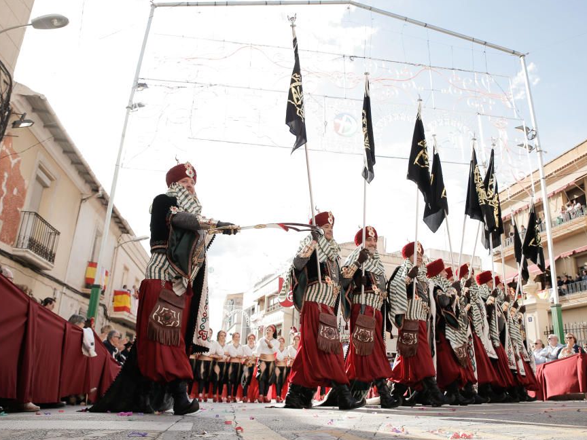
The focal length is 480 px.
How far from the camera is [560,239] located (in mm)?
21856

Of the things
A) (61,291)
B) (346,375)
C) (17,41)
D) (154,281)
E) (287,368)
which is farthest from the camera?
(61,291)

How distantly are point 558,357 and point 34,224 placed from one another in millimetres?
13183

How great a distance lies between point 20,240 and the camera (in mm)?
12441

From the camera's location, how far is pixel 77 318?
20.5 ft

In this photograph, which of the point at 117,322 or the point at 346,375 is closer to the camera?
the point at 346,375

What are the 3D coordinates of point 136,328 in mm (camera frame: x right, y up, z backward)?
(-1302, -903, -4006)

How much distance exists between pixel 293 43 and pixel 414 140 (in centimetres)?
235

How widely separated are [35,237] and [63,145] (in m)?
2.98

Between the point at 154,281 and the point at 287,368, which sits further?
the point at 287,368

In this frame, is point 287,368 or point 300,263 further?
point 287,368

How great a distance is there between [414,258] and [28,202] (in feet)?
36.4

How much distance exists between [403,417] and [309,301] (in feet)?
6.32

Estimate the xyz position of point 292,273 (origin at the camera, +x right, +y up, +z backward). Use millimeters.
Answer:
(-9, -616, -5496)

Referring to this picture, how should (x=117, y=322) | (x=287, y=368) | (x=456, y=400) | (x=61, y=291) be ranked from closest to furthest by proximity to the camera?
(x=456, y=400)
(x=287, y=368)
(x=61, y=291)
(x=117, y=322)

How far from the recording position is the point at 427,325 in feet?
20.8

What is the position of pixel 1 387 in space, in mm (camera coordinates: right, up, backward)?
(-2329, -1339, -3876)

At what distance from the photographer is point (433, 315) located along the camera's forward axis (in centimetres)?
644

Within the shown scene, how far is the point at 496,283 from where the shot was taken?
8524 millimetres

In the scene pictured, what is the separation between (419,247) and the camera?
22.3 feet

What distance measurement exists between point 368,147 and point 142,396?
14.4 feet

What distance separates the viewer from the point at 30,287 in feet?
43.6

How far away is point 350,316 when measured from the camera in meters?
5.89
